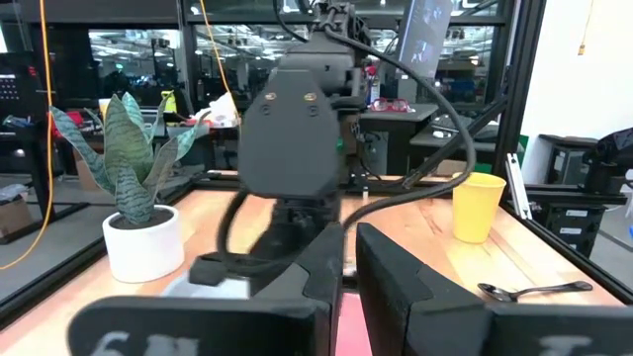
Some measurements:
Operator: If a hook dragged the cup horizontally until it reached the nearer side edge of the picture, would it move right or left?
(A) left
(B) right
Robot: B
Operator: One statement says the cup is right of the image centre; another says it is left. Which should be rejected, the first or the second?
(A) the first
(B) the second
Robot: B
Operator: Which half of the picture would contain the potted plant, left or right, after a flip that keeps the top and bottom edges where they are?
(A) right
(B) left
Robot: A
